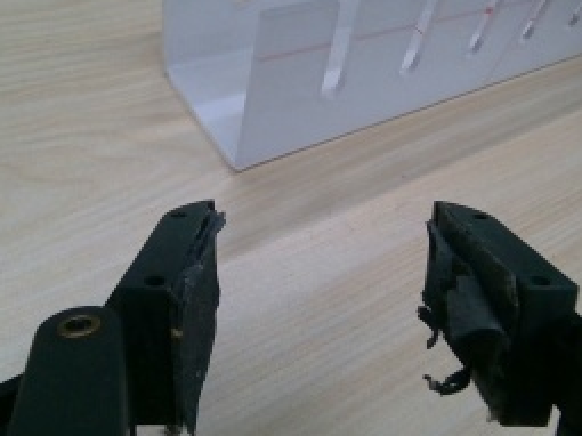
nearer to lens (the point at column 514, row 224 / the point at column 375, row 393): the point at column 375, row 393
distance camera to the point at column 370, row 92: 19.6 cm
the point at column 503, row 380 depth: 7.7 cm
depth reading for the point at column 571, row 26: 25.2 cm
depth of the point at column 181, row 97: 20.8 cm
